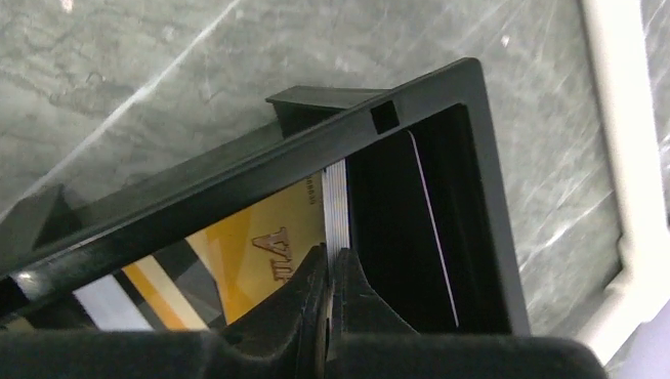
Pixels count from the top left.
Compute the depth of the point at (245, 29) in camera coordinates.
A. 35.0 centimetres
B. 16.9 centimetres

B

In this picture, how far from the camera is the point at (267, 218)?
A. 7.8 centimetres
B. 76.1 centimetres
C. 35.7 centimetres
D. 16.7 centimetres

D

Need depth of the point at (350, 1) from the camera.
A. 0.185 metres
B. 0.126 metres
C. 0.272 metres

A

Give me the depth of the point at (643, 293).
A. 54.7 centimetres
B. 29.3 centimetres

B

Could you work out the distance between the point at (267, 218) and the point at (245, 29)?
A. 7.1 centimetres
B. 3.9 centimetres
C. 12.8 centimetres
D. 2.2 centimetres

A

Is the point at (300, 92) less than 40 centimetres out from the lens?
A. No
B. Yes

B

